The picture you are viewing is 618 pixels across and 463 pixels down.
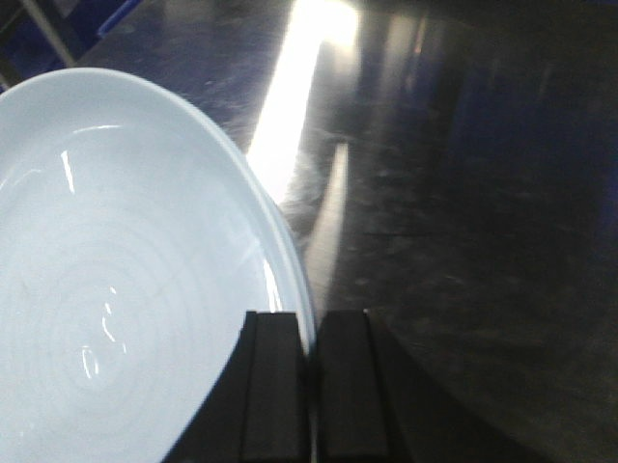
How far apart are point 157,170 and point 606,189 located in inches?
10.98

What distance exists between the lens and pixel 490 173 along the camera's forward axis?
32.3 centimetres

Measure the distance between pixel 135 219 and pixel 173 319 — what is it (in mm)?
36

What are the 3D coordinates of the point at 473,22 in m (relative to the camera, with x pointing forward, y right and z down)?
(0.407, 0.139, -0.164)

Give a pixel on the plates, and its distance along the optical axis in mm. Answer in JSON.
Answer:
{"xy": [116, 280], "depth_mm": 158}

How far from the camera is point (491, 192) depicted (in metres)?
0.314

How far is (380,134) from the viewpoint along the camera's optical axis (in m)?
0.355

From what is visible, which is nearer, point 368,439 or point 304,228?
point 368,439

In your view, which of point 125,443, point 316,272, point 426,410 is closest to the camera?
point 426,410

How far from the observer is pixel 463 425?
69 mm

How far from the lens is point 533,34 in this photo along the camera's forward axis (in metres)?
0.387

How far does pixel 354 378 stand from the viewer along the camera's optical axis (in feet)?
0.286

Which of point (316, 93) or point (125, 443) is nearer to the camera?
point (125, 443)

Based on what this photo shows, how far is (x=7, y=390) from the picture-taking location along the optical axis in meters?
0.165

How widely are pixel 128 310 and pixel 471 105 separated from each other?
0.967 ft

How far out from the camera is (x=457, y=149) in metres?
0.339

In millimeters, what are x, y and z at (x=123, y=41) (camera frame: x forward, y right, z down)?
(468, -180, -170)

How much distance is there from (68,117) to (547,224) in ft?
0.879
